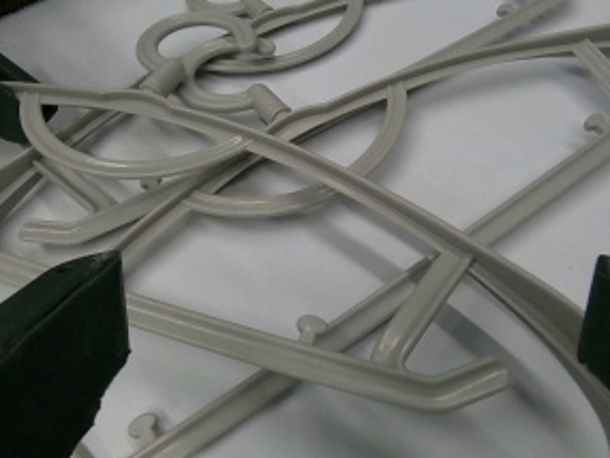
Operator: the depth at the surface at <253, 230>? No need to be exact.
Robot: Approx. 21 centimeters
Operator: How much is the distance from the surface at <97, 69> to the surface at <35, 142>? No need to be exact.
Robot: Approx. 10 centimeters
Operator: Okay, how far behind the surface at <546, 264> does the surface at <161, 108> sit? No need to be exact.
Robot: Approx. 3 centimeters
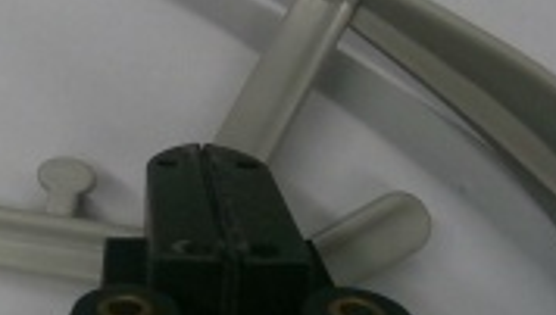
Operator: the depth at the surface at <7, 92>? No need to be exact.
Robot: Approx. 13 centimeters
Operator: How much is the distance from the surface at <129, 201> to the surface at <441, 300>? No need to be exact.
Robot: Approx. 6 centimeters
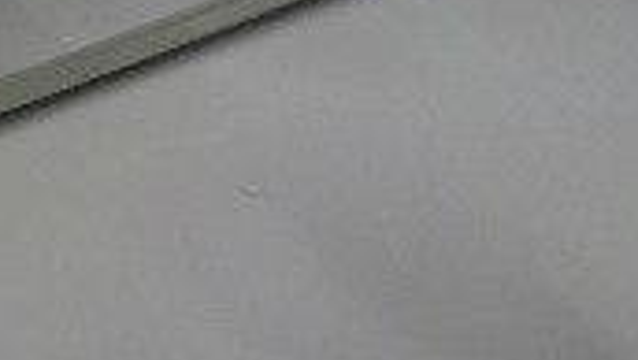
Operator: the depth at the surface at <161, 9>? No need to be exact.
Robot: Approx. 26 centimeters
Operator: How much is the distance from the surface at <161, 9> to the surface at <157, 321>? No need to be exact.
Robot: Approx. 12 centimeters
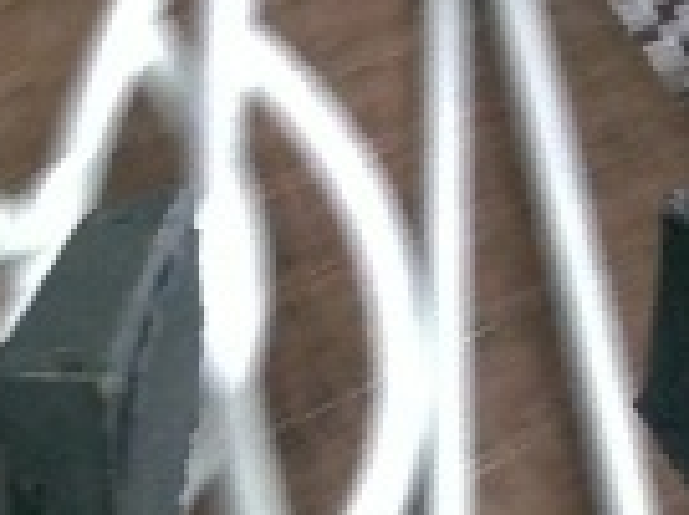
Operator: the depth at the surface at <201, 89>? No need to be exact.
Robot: Approx. 23 centimeters
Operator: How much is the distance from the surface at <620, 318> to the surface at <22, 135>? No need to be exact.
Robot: Approx. 15 centimeters
